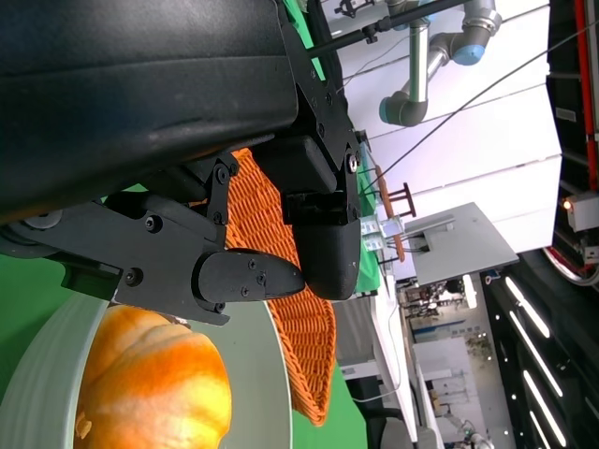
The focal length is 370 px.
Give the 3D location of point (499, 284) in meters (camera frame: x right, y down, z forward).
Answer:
(2.773, 0.842, 5.218)

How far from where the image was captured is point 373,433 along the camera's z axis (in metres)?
1.801

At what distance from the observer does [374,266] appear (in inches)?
43.28

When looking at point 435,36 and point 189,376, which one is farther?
point 435,36

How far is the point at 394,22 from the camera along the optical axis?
771 millimetres

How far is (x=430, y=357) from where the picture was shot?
16.952 ft

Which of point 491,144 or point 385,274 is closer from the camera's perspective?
point 385,274

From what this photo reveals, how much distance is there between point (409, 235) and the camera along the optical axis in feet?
5.307

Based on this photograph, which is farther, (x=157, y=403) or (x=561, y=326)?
(x=561, y=326)

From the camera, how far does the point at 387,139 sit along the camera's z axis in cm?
207.3

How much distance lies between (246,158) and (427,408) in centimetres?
244.0

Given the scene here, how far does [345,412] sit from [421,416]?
68.38 inches

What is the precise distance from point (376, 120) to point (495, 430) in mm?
5273

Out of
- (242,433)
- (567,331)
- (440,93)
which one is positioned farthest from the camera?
(567,331)

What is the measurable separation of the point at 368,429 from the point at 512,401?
173.86 inches

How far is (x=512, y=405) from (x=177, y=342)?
20.465 ft

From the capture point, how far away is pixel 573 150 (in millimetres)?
3904

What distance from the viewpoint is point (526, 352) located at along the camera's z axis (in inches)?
197.28

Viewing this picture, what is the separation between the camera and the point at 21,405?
0.486 ft

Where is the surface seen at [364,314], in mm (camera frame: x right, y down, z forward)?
(190, 284, 1177)

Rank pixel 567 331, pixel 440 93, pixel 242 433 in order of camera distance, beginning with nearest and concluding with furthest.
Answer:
pixel 242 433
pixel 440 93
pixel 567 331

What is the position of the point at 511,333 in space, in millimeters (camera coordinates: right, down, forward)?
(2875, 1499, 5076)

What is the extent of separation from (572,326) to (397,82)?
4.606 metres
